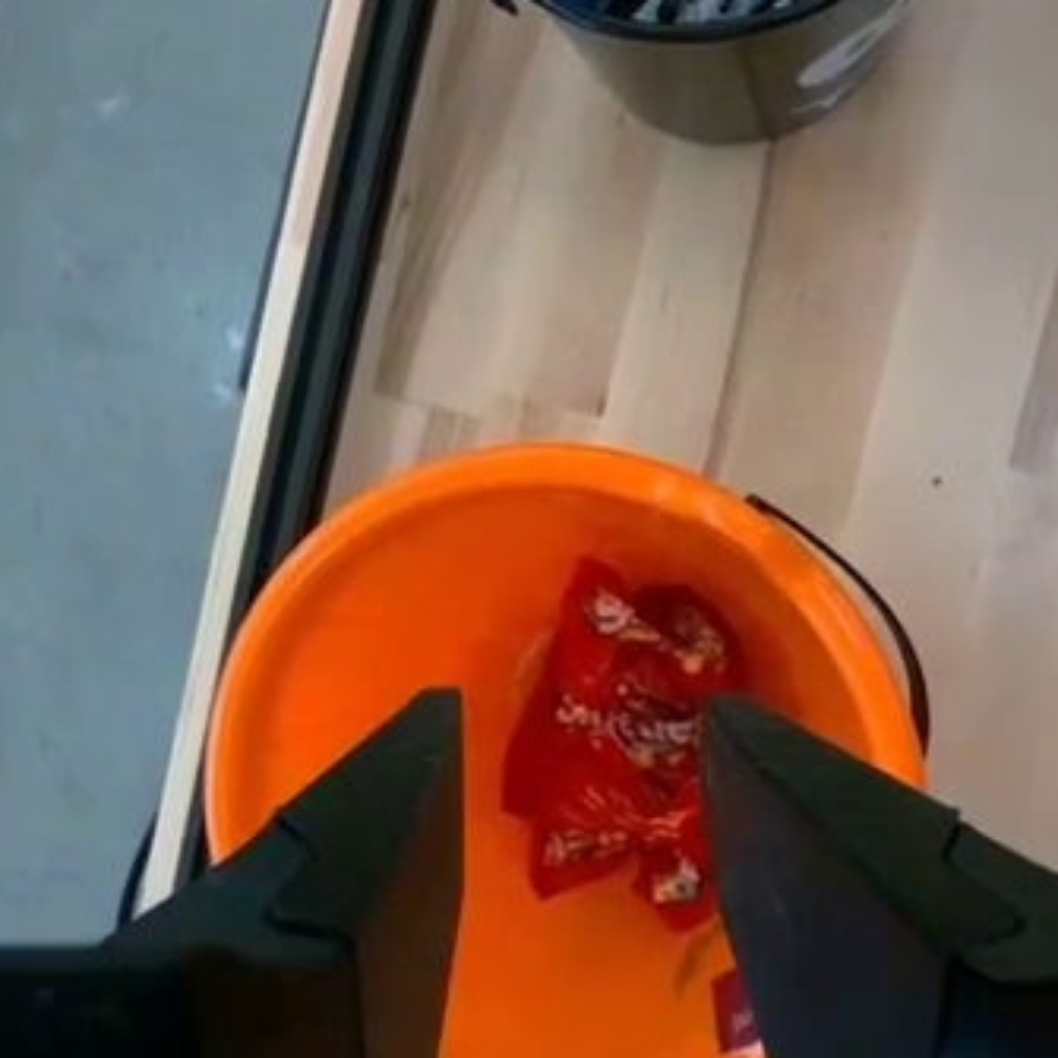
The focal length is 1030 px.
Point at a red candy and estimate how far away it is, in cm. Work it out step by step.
Pixel: (642, 658)
Opposite edges: (605, 874), (636, 592)
Size in the image = sqrt((636 - 605)^2 + (874 - 592)^2) = 284 px
Actual size ≈ 9.4 cm
Depth = focal length * actual size / size in the image = 1030 * 9.4 / 284 = 34.1 cm
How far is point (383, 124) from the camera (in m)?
0.369
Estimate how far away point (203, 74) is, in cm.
134.9
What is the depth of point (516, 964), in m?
0.300
